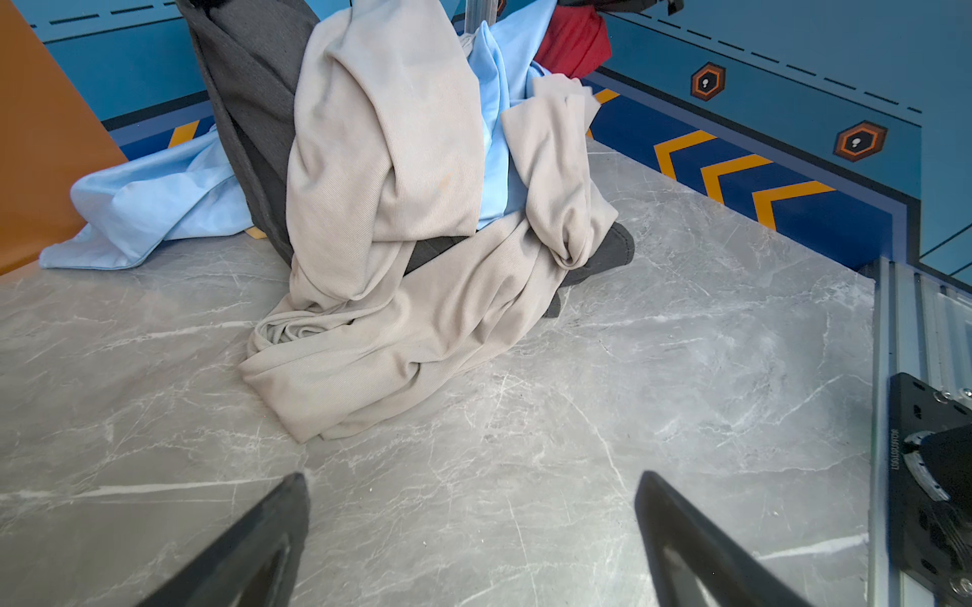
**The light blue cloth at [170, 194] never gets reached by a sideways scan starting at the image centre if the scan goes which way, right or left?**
Right.

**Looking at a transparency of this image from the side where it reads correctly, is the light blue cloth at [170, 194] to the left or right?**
Left.

